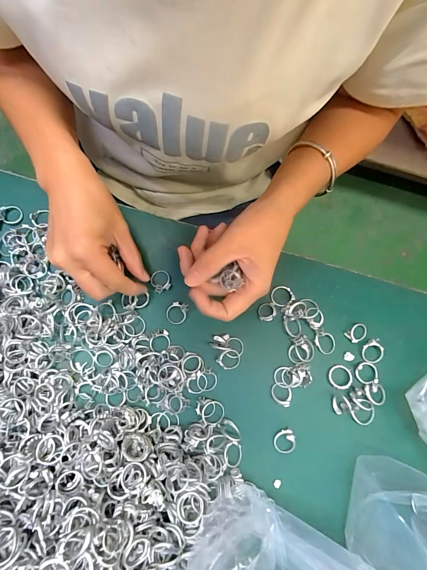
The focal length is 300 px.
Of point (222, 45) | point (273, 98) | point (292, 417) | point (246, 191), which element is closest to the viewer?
point (222, 45)

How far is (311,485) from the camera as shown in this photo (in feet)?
0.917

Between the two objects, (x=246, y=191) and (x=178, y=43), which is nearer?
(x=178, y=43)

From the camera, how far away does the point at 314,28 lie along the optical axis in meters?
0.178

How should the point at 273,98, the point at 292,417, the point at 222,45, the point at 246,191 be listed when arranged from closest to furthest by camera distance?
1. the point at 222,45
2. the point at 273,98
3. the point at 292,417
4. the point at 246,191

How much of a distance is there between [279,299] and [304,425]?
0.409 ft

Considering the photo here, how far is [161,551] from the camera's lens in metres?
0.237

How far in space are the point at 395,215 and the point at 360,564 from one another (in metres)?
1.125

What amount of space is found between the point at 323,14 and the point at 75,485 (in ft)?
1.230

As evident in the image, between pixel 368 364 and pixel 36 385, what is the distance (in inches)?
12.59

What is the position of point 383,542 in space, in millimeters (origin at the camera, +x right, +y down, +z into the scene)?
(139, 210, 246)

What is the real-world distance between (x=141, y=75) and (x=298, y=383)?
0.284 m

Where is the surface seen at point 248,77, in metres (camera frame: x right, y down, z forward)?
(0.023, -0.137, 0.198)

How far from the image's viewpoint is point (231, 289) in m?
0.253

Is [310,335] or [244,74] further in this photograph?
[310,335]

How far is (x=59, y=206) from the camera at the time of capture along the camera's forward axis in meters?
0.247

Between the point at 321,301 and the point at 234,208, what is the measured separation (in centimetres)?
19.3

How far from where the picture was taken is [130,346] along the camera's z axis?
0.975 feet

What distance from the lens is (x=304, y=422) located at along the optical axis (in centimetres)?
29.1

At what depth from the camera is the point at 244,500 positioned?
0.852 ft

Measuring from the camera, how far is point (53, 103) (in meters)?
0.283

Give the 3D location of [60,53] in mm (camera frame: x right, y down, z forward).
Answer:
(-105, -159, 207)

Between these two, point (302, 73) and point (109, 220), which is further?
point (109, 220)
